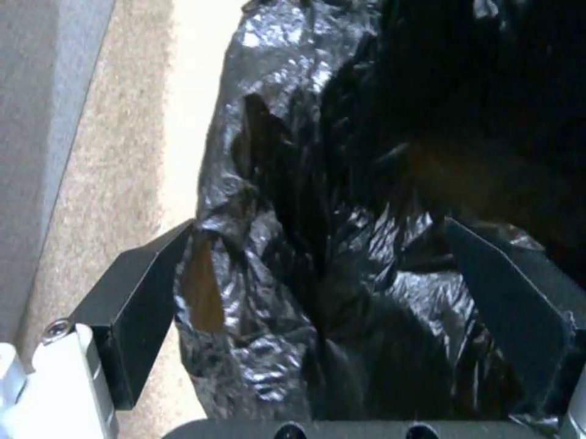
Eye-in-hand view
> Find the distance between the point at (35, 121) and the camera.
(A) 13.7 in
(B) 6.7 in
(A)
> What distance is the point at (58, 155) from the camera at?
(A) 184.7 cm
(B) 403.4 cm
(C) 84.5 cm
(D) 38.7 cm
(D)
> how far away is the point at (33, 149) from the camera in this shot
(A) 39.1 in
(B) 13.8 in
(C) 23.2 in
(B)
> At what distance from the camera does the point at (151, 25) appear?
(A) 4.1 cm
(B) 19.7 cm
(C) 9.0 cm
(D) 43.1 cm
(D)
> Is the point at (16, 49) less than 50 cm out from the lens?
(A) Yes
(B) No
(A)
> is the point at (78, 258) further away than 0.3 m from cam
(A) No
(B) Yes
(B)
